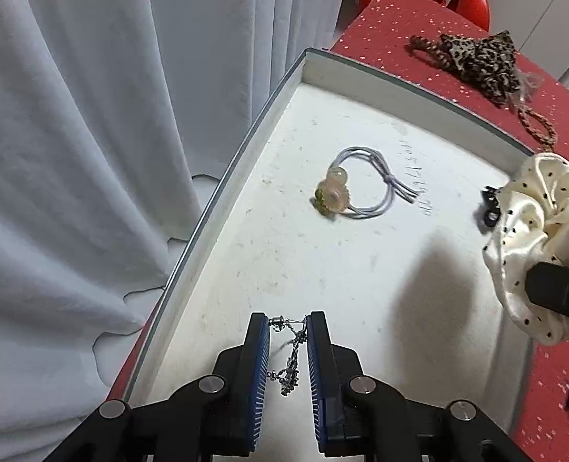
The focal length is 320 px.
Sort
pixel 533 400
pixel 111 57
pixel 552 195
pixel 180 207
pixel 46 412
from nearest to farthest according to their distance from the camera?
1. pixel 552 195
2. pixel 533 400
3. pixel 111 57
4. pixel 46 412
5. pixel 180 207

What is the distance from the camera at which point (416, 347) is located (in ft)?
0.559

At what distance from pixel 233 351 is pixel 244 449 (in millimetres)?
36

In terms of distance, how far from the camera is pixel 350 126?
22.7cm

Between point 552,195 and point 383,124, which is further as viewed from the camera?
point 383,124

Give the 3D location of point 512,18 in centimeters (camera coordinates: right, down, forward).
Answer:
(110.9, -105.0, 103.4)

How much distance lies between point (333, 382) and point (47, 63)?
286 mm

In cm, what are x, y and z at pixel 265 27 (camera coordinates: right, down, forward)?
(-3.4, -35.0, 48.0)

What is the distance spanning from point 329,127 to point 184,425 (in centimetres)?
20.9

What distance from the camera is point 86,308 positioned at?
1.428 ft

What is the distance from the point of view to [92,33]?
8.88 inches

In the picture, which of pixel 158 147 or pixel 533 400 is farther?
pixel 158 147

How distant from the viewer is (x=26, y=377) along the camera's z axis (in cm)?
33.3

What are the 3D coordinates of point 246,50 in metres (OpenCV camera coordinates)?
(-0.060, -0.280, 0.448)

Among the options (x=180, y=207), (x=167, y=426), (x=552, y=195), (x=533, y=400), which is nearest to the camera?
(x=167, y=426)

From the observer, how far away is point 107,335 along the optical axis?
0.636 meters

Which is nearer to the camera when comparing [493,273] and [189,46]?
[493,273]

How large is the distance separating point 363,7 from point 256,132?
44.68 inches

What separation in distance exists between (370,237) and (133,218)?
365mm

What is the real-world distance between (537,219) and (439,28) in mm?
341

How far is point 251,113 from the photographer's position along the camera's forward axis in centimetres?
60.0

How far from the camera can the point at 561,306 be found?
0.294 ft

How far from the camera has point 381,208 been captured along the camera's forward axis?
0.663ft
